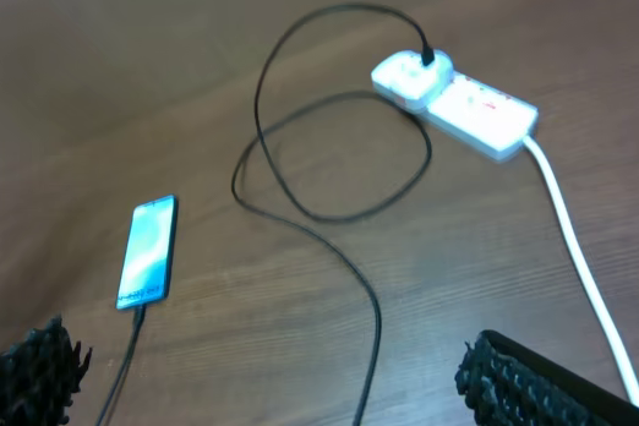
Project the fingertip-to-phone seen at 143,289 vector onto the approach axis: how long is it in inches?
13.2 in
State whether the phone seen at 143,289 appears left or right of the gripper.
left
